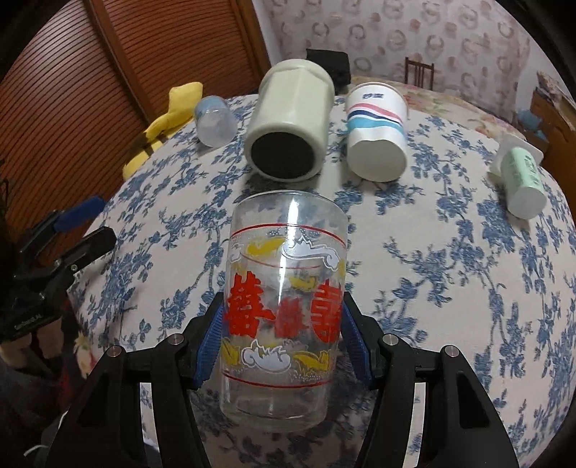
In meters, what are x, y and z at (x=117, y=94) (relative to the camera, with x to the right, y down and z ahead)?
(-0.591, -0.520, 0.498)

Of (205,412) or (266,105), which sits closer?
(205,412)

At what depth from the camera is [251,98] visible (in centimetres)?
35.8

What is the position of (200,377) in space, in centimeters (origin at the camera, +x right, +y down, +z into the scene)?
(-2.9, 4.9, 6.4)

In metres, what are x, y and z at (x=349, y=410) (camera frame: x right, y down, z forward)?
(0.039, 0.098, 0.094)

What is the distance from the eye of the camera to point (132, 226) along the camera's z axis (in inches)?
8.83

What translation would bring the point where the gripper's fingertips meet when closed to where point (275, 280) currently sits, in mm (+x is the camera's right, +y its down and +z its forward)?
(-3, -21, -45)

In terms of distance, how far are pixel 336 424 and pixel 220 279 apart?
5.08 inches

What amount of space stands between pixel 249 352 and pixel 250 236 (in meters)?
0.048

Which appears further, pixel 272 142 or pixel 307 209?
pixel 272 142

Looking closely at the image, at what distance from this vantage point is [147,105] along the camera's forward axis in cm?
60.1

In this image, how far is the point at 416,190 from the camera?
0.542 feet

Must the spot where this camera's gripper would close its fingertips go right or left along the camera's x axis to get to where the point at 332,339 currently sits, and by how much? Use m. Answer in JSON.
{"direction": "right", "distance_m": 0.020}

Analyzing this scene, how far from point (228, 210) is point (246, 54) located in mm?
1191

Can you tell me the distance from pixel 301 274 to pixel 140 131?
2.952ft

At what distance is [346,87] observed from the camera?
911 mm

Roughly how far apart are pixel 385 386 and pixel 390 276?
9.4cm

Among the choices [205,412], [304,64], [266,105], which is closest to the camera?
[205,412]

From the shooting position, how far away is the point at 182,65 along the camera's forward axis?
2.086 feet

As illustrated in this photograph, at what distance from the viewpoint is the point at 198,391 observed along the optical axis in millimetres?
116

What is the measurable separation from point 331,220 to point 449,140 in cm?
23.8

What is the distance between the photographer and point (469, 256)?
12.3 cm

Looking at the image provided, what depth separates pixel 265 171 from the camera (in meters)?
0.189

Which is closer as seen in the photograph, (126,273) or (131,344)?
(131,344)

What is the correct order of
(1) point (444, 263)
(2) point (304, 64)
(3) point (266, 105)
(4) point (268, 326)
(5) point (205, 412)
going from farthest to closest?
(2) point (304, 64), (3) point (266, 105), (1) point (444, 263), (5) point (205, 412), (4) point (268, 326)

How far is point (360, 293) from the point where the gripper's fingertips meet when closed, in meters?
0.049

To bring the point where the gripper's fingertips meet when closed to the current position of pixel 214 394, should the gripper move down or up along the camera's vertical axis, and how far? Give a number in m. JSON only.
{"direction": "down", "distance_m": 0.065}
